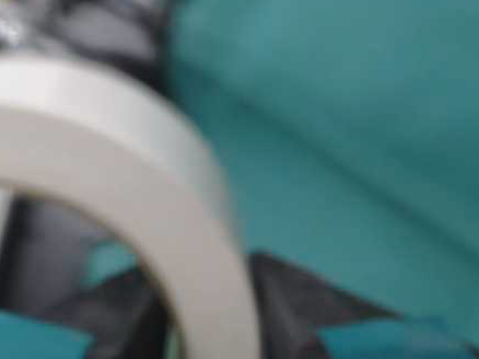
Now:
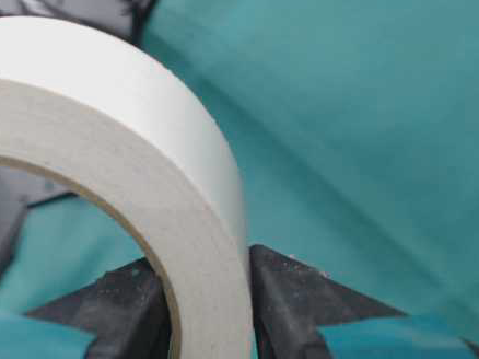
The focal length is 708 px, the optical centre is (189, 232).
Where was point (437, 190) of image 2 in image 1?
out of view
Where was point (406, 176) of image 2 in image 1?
[468, 187]
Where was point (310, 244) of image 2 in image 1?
[380, 267]
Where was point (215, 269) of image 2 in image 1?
moved
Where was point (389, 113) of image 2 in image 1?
[440, 125]
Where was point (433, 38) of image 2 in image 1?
[472, 45]
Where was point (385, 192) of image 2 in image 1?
[449, 205]
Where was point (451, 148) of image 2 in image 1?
out of view
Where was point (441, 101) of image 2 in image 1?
out of view
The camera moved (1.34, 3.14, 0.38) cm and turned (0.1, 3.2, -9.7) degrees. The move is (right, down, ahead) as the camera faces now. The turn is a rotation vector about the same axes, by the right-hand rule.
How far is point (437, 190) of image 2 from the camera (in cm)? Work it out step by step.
Match in image 1: out of view, so can't triangulate
Depth by eye ≈ 38.3 cm
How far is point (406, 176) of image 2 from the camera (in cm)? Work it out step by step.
Match in image 1: (468, 187)
Lens distortion: small
Corrected for the turn = (468, 187) rotated by (-0.1, -3.2, 9.7) degrees = (427, 233)
Parallax in y = 233 - 176 = 57 px
Pixels from centre = 233 - 232 = 1 px
Depth = (focal length * move down - pixels from centre * move ahead) / parallax = (708 * 3.14 - 1 * 0.38) / 57 = (2223.12 - 0.38) / 57 = 2222.74 / 57 = 39.0 cm
